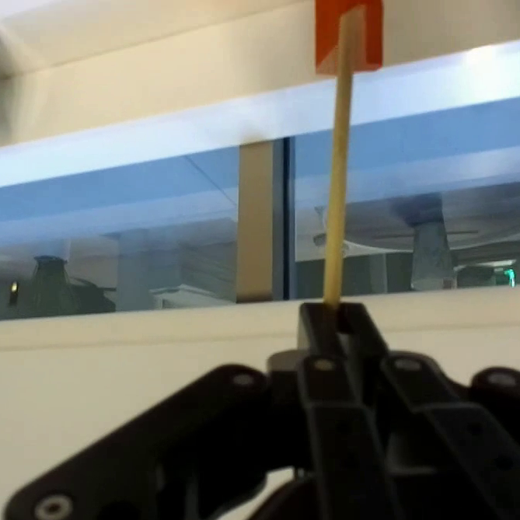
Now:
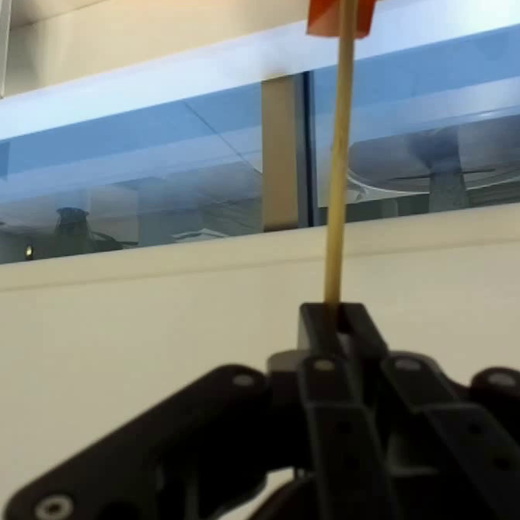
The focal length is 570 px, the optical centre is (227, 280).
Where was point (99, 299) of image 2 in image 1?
[65, 365]
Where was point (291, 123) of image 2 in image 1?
[269, 188]
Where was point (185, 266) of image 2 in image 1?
[155, 333]
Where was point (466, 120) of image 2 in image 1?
[452, 187]
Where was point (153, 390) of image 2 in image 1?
hidden
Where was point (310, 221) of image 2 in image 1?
[285, 293]
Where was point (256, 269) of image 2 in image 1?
[229, 341]
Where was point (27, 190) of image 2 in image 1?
[3, 239]
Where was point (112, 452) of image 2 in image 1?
on the gripper
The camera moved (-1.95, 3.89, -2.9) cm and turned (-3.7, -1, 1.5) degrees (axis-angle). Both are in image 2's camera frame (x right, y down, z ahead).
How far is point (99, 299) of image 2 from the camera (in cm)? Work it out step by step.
Same point in image 1: (65, 365)
Lens distortion: small
Corrected for the turn = (65, 365) rotated by (3.7, 1, -1.5) degrees = (79, 331)
Disparity in y = 331 − 299 = 32 px
Pixels from centre = 331 − 280 = 51 px
Depth = (focal length × move down − pixels from centre × move ahead) / disparity = (570 × 3.89 − 51 × (-2.9)) / 32 = (2217.3 − (-147.9)) / 32 = 2365.2 / 32 = 73.9 cm
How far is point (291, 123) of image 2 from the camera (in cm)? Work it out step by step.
Same point in image 1: (269, 188)
Lens distortion: small
Corrected for the turn = (269, 188) rotated by (3.7, 1, -1.5) degrees = (277, 148)
Disparity in y = 148 − 123 = 25 px
Pixels from centre = 148 − 280 = -132 px
Depth = (focal length × move down − pixels from centre × move ahead) / disparity = (570 × 3.89 − (-132) × (-2.9)) / 25 = (2217.3 − 382.8) / 25 = 1834.5 / 25 = 73.4 cm
